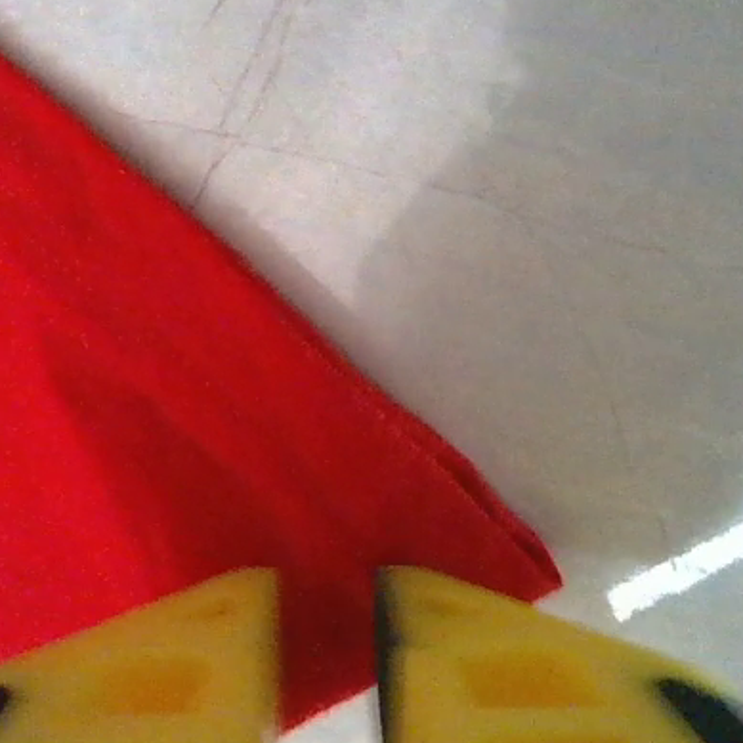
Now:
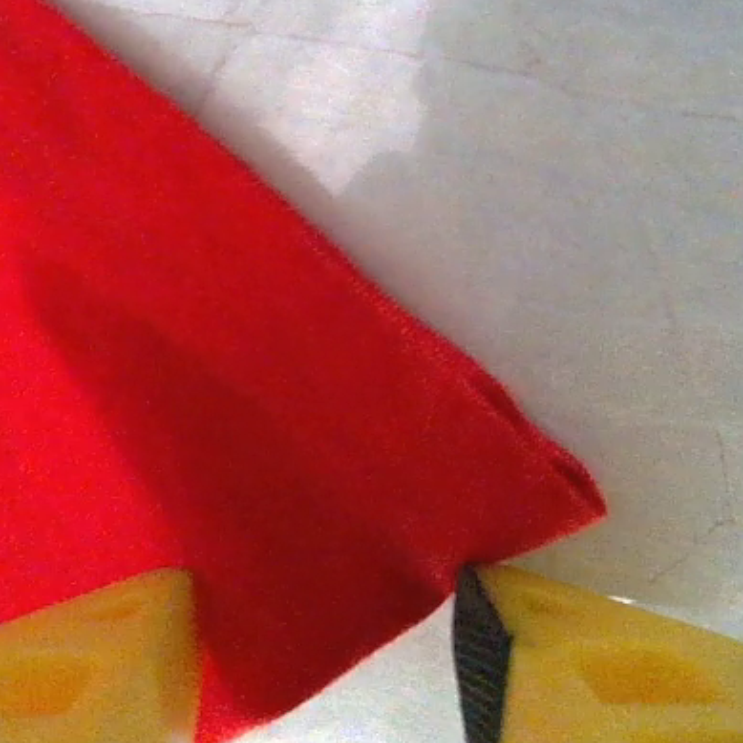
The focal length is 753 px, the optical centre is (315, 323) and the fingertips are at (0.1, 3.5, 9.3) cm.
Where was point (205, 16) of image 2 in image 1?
[198, 125]
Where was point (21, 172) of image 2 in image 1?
[42, 254]
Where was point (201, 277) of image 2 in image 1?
[199, 351]
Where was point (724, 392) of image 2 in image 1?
[659, 482]
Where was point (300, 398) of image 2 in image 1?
[288, 462]
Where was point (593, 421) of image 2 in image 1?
[547, 501]
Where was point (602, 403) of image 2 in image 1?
[556, 487]
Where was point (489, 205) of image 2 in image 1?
[454, 308]
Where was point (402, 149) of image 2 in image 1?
[374, 254]
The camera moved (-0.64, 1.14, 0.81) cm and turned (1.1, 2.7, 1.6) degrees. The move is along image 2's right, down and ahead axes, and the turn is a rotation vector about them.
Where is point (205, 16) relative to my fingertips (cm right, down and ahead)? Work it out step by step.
In image 1: (198, 125)
Lens distortion: small
Corrected for the turn = (198, 125) rotated by (-1.1, -2.7, -1.6) degrees = (157, 143)
Disparity in y = 143 − 16 = 127 px
Pixels from centre = 143 − 323 = -180 px
Depth = (focal length × move down − pixels from centre × move ahead) / disparity = (753 × 1.14 − (-180) × 0.81) / 127 = (858.42 − (-145.8)) / 127 = 1004.22 / 127 = 7.9 cm
Right of the camera = (x − centre x) × depth / focal length = (205 − 315) × 7.9 / 753 = -1.2 cm
Down from the camera = (y − centre y) × depth / focal length = (16 − 323) × 7.9 / 753 = -3.2 cm
Offset = (right, down, depth) − fingertips = (-1.2, -3.2, 7.9) − (0.1, 3.5, 9.3) = (-1.3, -6.7, -1.4) cm
Between the fingers? no
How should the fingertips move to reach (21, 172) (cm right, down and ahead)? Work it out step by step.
In image 1: (42, 254)
Lens distortion: small
Corrected for the turn = (42, 254) rotated by (-1.1, -2.7, -1.6) degrees = (0, 276)
Disparity in y = 276 − 172 = 104 px
Pixels from centre = 276 − 323 = -47 px
Depth = (focal length × move down − pixels from centre × move ahead) / disparity = (753 × 1.14 − (-47) × 0.81) / 104 = (858.42 − (-38.07)) / 104 = 896.49 / 104 = 8.6 cm
Right of the camera = (x − centre x) × depth / focal length = (21 − 315) × 8.6 / 753 = -3.4 cm
Down from the camera = (y − centre y) × depth / focal length = (172 − 323) × 8.6 / 753 = -1.7 cm
Offset = (right, down, depth) − fingertips = (-3.4, -1.7, 8.6) − (0.1, 3.5, 9.3) = (-3.5, -5.2, -0.7) cm
Between the fingers? no
